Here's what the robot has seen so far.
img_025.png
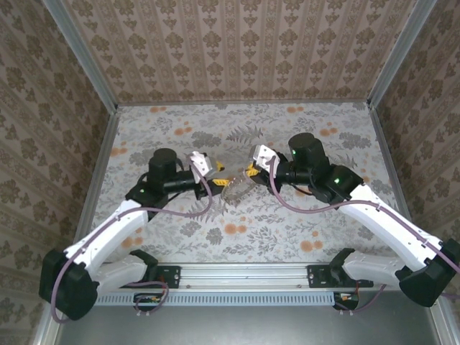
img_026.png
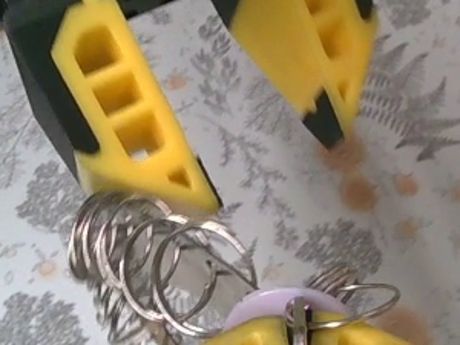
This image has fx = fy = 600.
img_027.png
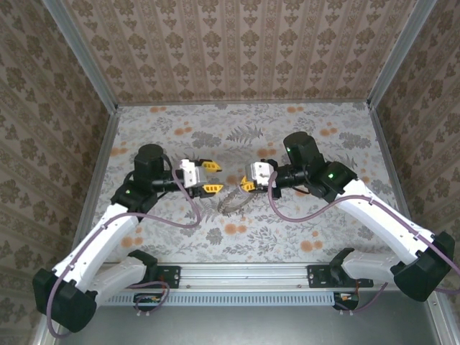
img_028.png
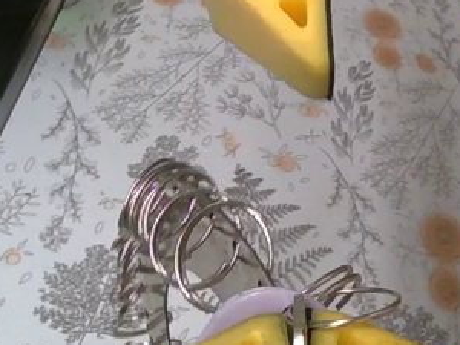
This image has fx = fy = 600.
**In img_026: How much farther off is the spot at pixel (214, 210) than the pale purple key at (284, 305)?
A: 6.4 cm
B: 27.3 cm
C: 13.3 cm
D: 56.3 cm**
A

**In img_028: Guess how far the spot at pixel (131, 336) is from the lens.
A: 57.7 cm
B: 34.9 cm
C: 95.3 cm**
B

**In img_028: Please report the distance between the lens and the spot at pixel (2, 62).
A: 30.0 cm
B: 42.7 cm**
B

